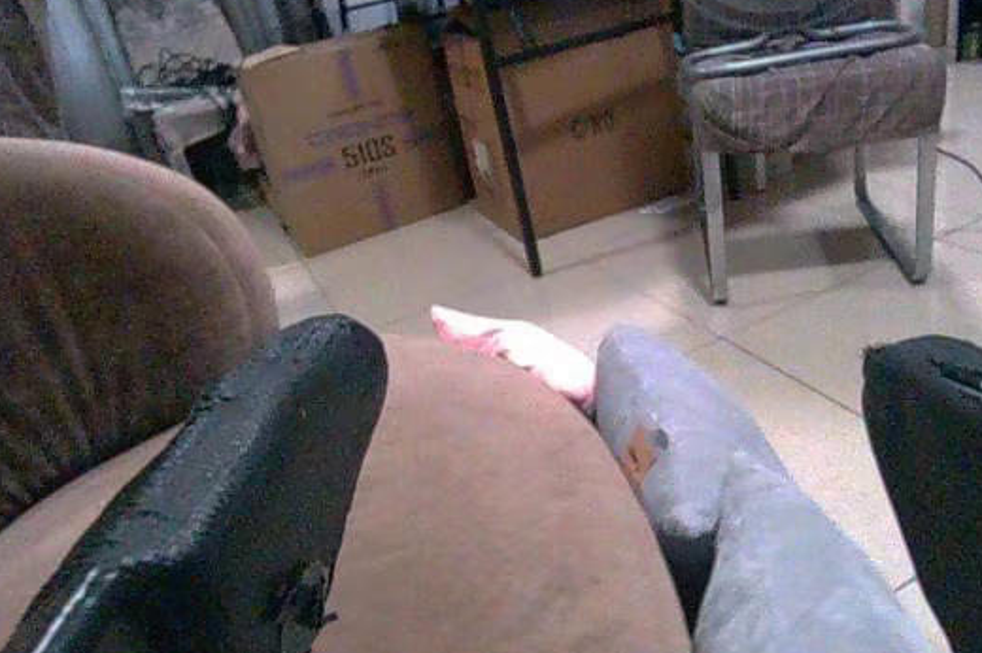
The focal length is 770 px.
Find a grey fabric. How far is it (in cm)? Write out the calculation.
Position in the image: (820, 106)
Opposite edges: (709, 126), (945, 85)
Apparent size = √((945 − 709)² + (126 − 85)²) = 240 px
True size ≈ 37.1 cm
Depth = focal length × true size ÷ apparent size = 770 × 37.1 ÷ 240 = 119.0 cm
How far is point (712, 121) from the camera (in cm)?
127.1
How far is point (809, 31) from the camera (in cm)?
147.0
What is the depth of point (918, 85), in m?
1.213
